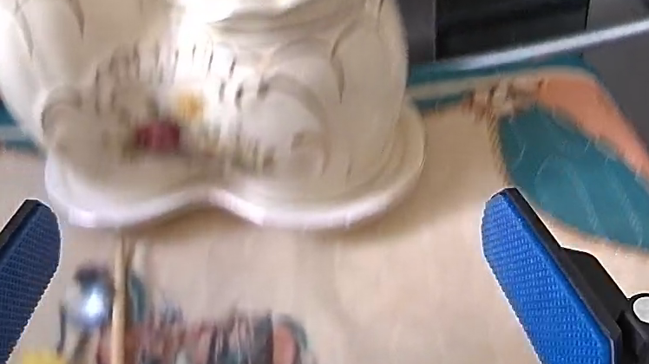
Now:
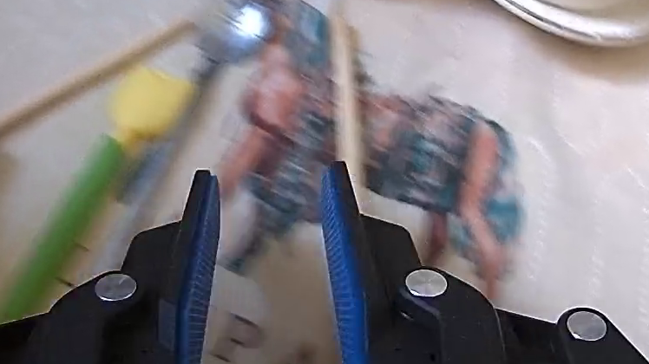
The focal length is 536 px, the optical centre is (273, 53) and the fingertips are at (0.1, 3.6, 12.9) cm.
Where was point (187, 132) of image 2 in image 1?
out of view
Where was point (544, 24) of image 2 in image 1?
[302, 227]
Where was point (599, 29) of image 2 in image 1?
[353, 212]
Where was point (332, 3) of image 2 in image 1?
[143, 258]
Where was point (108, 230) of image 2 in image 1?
out of view
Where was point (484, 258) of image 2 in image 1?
out of view
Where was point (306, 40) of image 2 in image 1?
[132, 299]
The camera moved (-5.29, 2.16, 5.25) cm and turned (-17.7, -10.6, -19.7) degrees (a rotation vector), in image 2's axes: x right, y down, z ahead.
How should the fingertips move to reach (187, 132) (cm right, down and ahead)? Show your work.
Match in image 1: out of view, so can't triangulate
Estimated depth ≈ 16.1 cm
Right of the camera = (x − centre x) × depth ÷ focal length = (187 − 273) × 16.1 ÷ 536 = -2.6 cm
Down from the camera = (y − centre y) × depth ÷ focal length = (132 − 53) × 16.1 ÷ 536 = 2.4 cm
From the fingertips = (right, down, depth) − fingertips = (-2.6, 2.4, 16.1) − (0.1, 3.6, 12.9) = (-2.7, -1.2, 3.2) cm
Would closing now pinch that exact spot? no
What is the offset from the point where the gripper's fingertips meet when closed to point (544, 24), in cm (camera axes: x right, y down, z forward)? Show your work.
Match in image 1: (302, 227)
Lens distortion: too large to triangulate
Estimated depth ≈ 16.3 cm
Right of the camera ≈ 9.1 cm
Down from the camera ≈ -1.0 cm
From the fingertips = (right, down, depth) − fingertips = (9.1, -1.0, 16.3) − (0.1, 3.6, 12.9) = (9.0, -4.6, 3.4) cm
Would closing now pinch that exact spot? no
